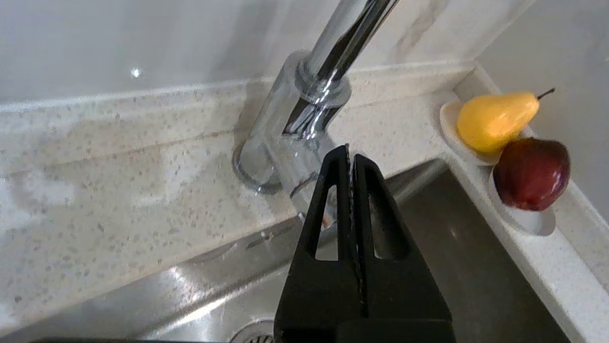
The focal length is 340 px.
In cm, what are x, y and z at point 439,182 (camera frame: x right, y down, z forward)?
(18.2, 1.5, 44.8)

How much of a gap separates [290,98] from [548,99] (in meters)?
0.397

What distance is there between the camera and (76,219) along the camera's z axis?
0.200m

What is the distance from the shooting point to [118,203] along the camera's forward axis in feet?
0.709

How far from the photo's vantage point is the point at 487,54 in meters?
0.481

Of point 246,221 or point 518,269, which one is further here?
point 518,269

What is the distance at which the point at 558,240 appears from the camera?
42.1 cm

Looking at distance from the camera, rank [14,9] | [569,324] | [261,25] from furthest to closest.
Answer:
1. [569,324]
2. [261,25]
3. [14,9]

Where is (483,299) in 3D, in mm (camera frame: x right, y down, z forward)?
(234, 166, 430)

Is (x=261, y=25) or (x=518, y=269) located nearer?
(x=261, y=25)

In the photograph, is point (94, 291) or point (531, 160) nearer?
point (94, 291)

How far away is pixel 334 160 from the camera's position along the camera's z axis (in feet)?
0.412

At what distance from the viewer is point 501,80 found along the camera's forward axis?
47.4 centimetres

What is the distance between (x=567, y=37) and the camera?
0.402m

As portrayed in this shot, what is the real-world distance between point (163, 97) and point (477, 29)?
1.271 feet

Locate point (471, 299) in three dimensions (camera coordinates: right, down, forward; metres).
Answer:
(0.224, 0.172, 0.442)

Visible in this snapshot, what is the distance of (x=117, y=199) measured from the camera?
0.711 feet

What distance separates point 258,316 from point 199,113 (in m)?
0.293

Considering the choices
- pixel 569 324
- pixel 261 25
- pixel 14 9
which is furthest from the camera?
pixel 569 324

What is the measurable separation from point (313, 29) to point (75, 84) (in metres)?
0.156

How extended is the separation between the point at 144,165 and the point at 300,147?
10.9 cm

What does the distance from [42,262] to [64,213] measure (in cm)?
3.0

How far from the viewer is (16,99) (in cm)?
17.7
